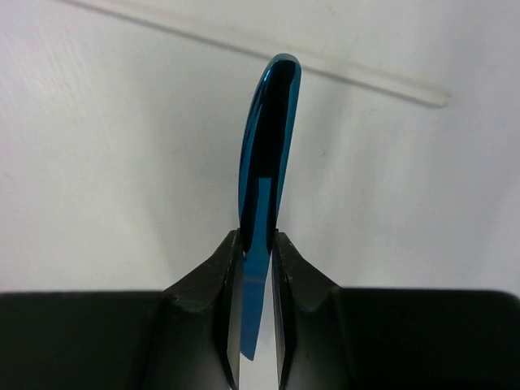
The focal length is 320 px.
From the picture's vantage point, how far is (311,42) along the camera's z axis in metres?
0.13

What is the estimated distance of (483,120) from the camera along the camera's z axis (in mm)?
143

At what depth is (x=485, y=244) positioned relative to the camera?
0.18 m

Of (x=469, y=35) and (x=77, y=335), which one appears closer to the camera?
(x=77, y=335)

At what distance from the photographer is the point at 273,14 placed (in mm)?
126

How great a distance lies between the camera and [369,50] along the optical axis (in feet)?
0.43

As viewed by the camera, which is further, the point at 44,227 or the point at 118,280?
the point at 118,280

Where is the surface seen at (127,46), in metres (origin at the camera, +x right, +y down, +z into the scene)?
(-0.056, -0.063, 0.136)

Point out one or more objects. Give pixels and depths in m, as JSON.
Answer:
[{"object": "stick", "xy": [268, 52], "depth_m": 0.134}, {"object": "blue utensil", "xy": [268, 138], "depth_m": 0.108}]

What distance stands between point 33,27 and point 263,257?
14.0 centimetres

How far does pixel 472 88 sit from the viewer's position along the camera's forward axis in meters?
0.14

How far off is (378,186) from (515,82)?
71 millimetres

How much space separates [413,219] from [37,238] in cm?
23.0

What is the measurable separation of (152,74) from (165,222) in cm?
8.6

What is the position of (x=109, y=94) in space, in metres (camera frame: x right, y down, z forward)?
(-0.069, -0.047, 0.148)

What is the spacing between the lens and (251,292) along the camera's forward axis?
0.500ft

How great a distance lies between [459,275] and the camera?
198mm

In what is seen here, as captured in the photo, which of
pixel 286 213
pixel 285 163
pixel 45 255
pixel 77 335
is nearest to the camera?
pixel 77 335
